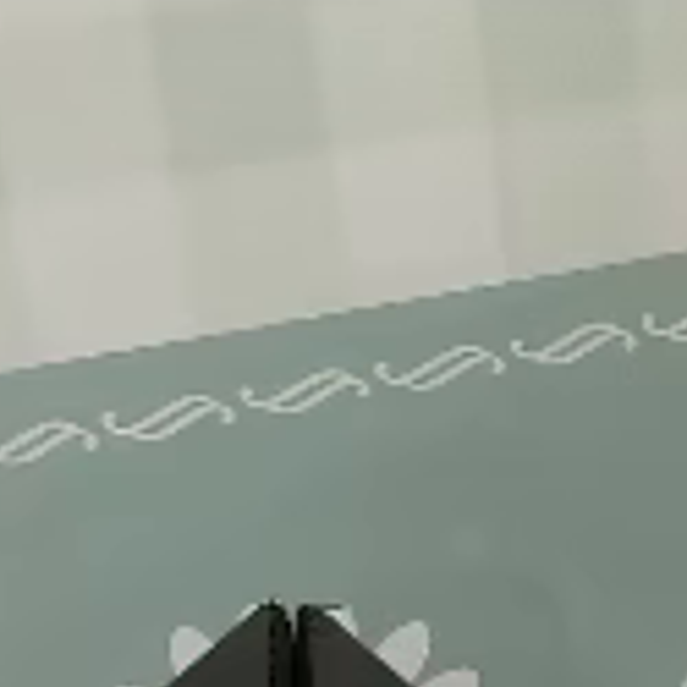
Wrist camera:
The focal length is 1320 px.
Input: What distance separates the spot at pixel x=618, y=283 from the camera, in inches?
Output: 13.2
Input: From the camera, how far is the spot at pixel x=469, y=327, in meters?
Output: 0.332
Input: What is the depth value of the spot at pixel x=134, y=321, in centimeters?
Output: 32.1
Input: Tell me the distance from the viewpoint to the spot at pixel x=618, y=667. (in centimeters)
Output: 34.9
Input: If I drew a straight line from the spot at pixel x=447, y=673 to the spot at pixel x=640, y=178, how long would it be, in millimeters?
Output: 136
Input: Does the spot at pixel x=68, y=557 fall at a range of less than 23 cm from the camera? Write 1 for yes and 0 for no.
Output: 0
